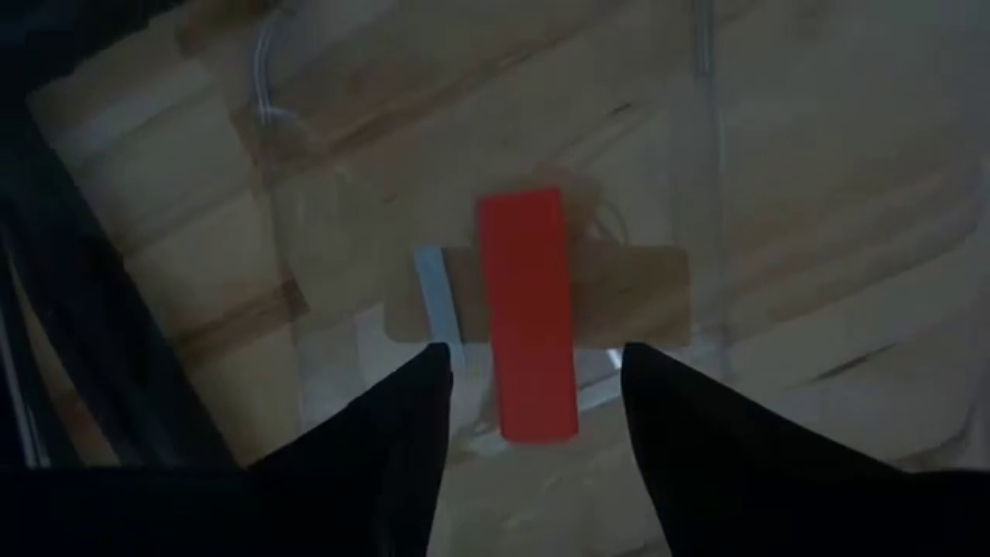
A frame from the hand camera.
fingertip plane to the red bar at <528, 333>:
43 mm
